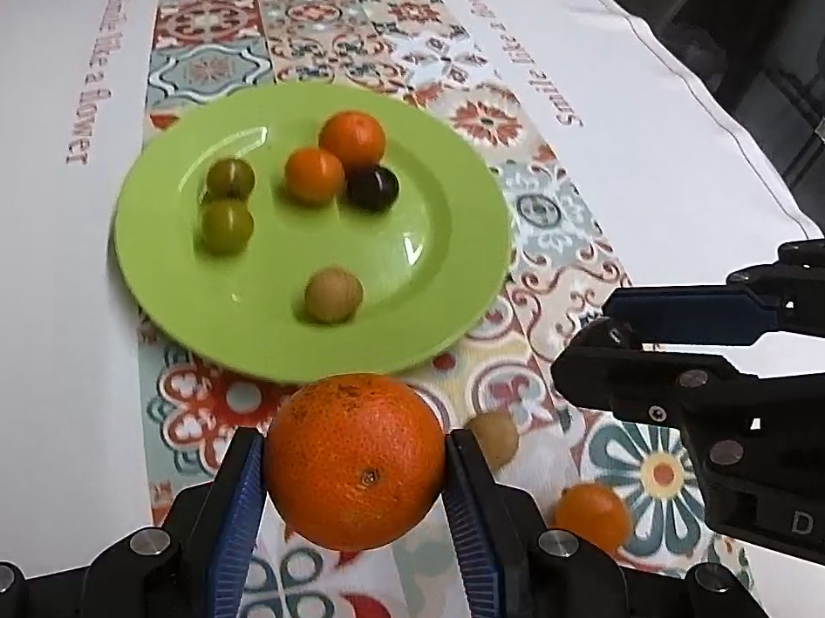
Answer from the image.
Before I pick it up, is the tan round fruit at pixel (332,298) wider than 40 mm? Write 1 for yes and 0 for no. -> 0
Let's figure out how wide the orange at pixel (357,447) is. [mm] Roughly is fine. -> 39
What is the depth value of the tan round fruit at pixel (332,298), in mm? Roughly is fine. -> 251
